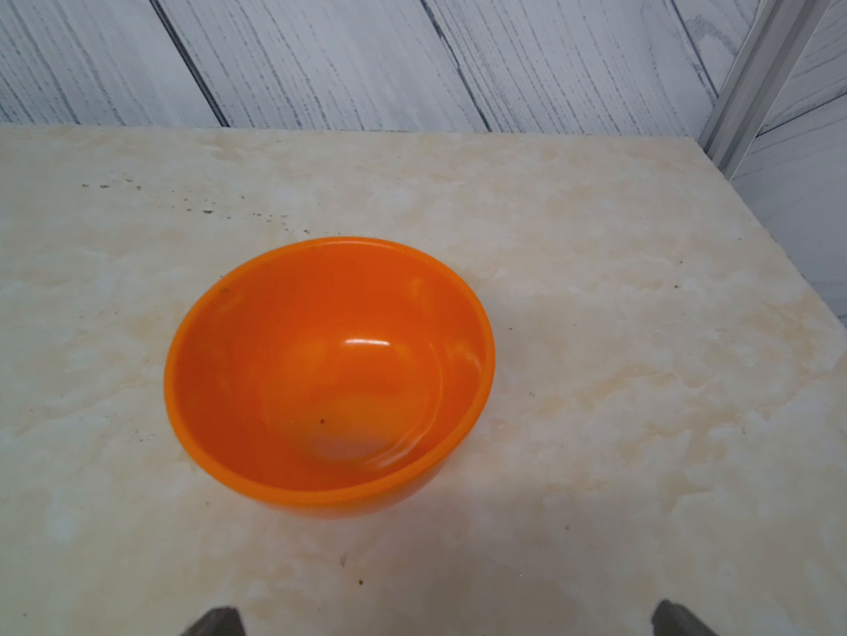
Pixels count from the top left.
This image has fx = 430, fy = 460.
Q1. Would the orange bowl near x=332, y=361 remain out ahead of the end effector after it moves 20 cm forward? Reply YES or NO.
A1. NO

Q2. Operator question: how far should I jog the arm left/right and up/down to center on the orange bowl near x=332, y=361 (centimetres)?
A2. 5.2 cm to the left, 0.7 cm up

